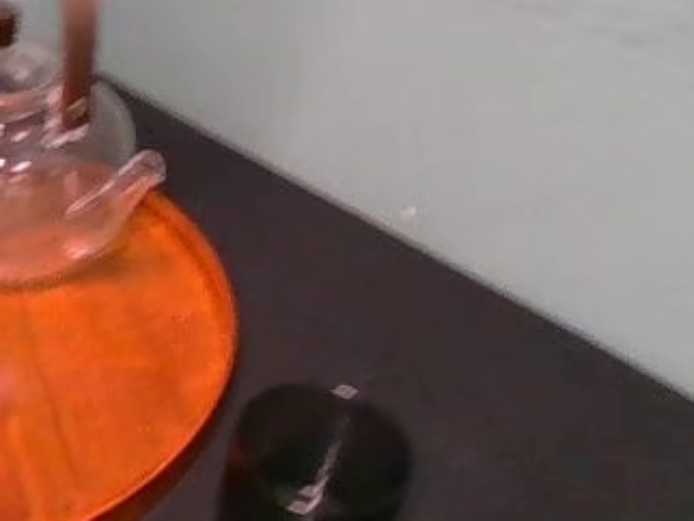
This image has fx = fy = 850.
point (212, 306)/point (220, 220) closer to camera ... point (212, 306)
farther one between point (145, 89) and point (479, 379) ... point (145, 89)
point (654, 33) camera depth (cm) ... 44.1
